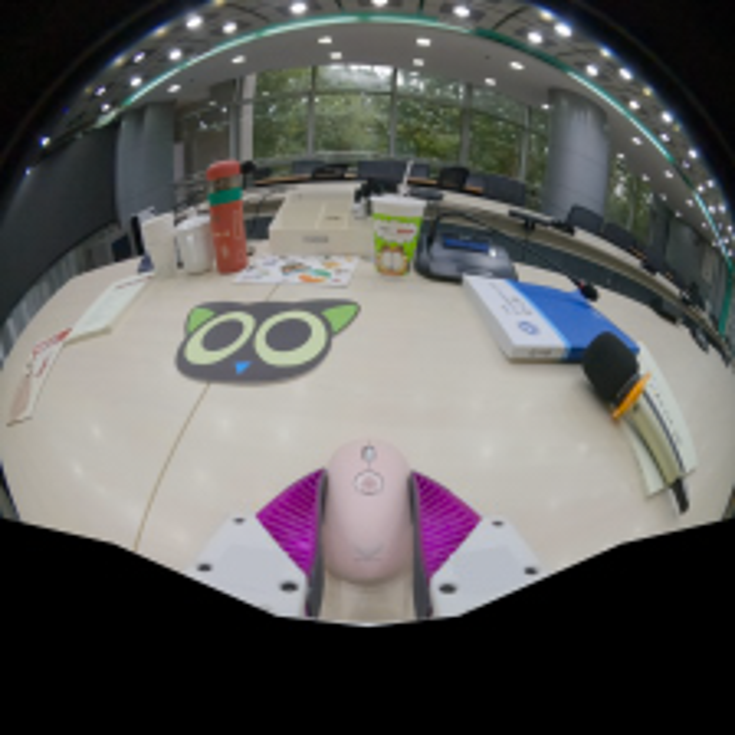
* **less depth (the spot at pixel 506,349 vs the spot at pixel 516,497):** The spot at pixel 516,497
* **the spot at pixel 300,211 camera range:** 56.0 cm
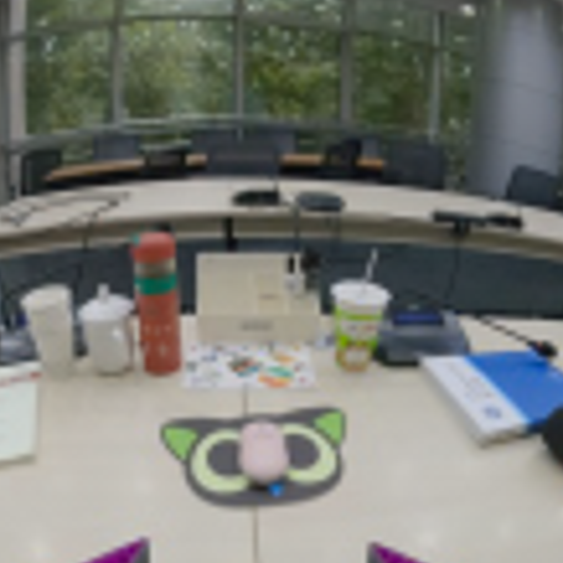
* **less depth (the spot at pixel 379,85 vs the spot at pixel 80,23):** The spot at pixel 80,23
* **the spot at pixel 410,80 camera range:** 529.1 cm
